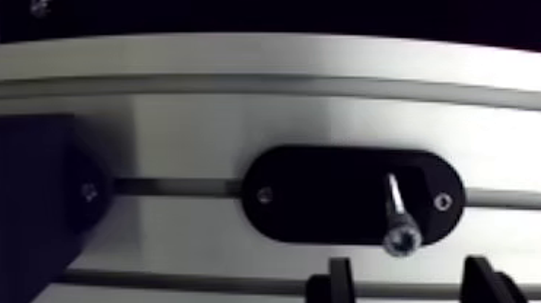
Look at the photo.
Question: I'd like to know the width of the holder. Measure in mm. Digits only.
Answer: 45

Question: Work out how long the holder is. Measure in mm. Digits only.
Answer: 105

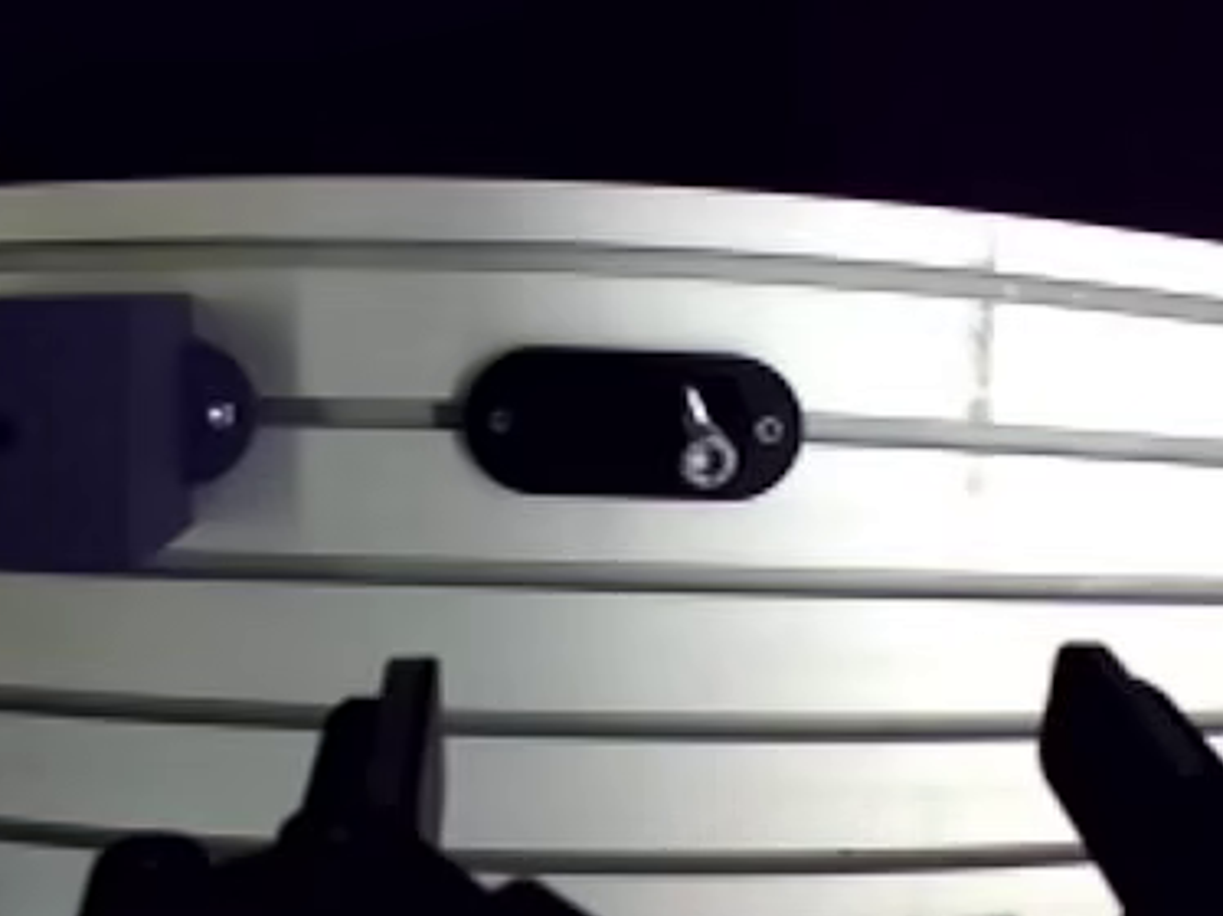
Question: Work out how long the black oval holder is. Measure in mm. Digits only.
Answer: 107

